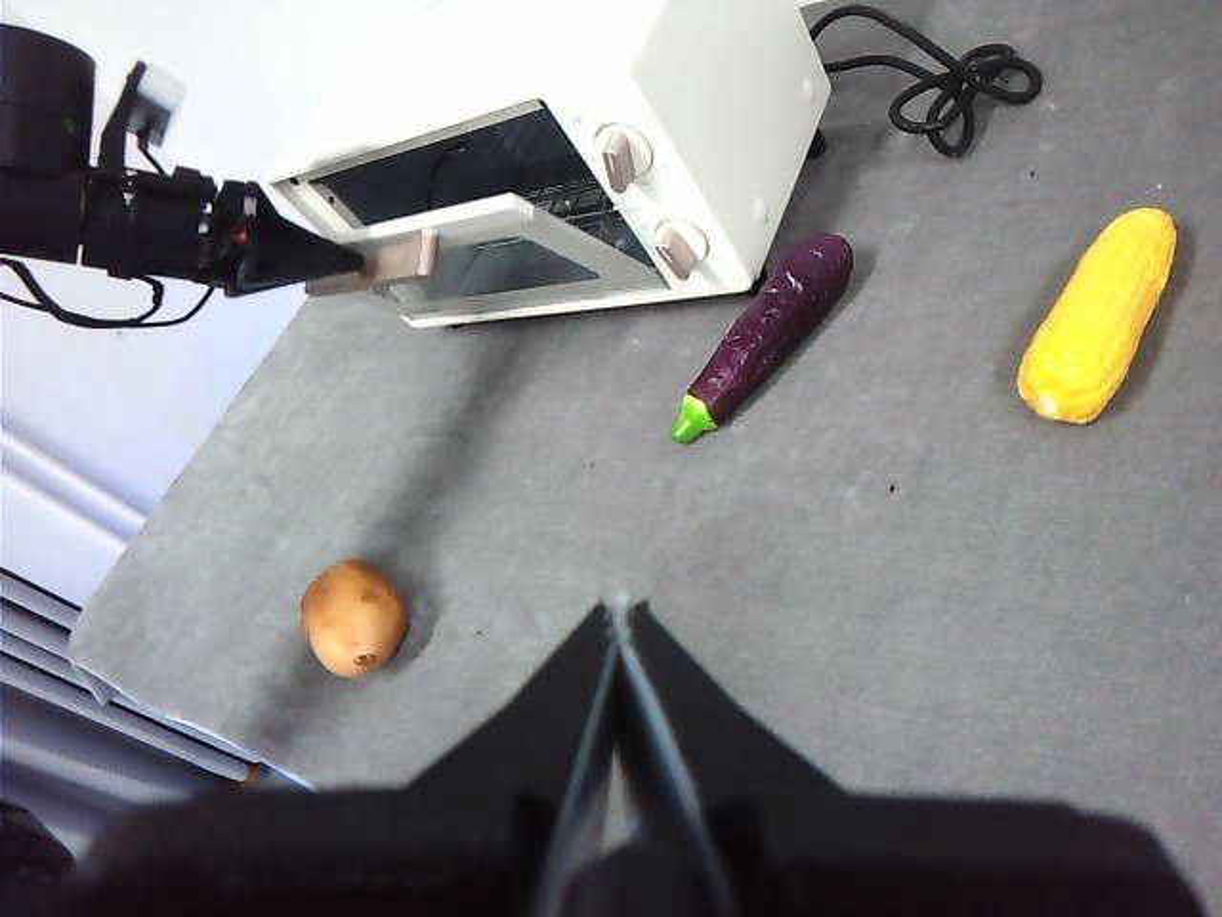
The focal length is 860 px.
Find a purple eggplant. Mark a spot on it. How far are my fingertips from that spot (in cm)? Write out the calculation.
Where the fingertips would meet: at (626, 621), depth ≈ 13.4 cm
Purple eggplant: at (808, 281), depth ≈ 54.2 cm
Forward = object depth - fingertip depth = 54.2 - 13.4 = 40.8 cm
Right of the fingertips ≈ 11.4 cm
Down from the fingertips ≈ -13.5 cm
Distance = √(forward² + right² + down²) = √(40.8² + 11.4² + (-13.5)²) = 44.5 cm
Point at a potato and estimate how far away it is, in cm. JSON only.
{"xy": [354, 616], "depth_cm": 55.3}
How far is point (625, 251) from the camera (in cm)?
59.6
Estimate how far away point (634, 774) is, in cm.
10.8
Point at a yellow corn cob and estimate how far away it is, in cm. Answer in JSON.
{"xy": [1079, 354], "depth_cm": 40.7}
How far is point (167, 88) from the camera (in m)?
0.482
